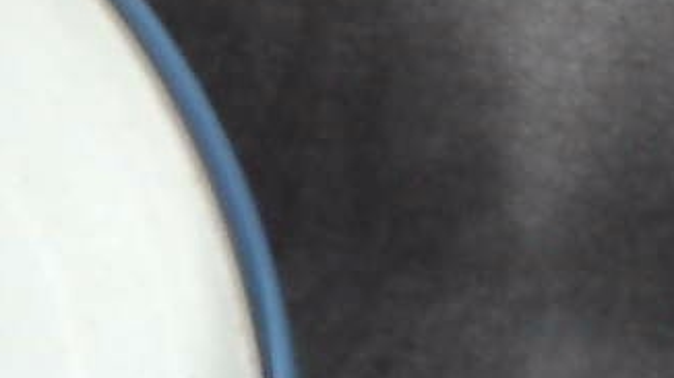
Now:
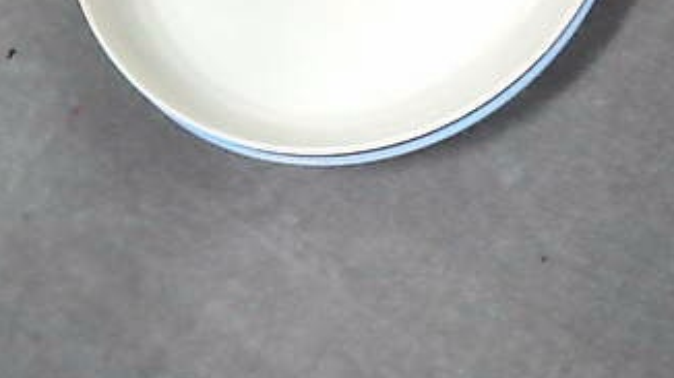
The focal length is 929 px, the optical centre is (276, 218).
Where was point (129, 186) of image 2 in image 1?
out of view
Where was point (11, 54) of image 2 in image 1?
out of view
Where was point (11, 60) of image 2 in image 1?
out of view
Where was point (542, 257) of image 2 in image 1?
out of view
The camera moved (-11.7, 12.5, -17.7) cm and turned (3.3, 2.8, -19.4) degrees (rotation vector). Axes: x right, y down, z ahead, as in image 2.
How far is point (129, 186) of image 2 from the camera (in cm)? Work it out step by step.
Same point in image 1: out of view, so can't triangulate
Estimated depth ≈ 36.9 cm
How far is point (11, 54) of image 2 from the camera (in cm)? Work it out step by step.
Same point in image 1: out of view, so can't triangulate
Estimated depth ≈ 39.9 cm
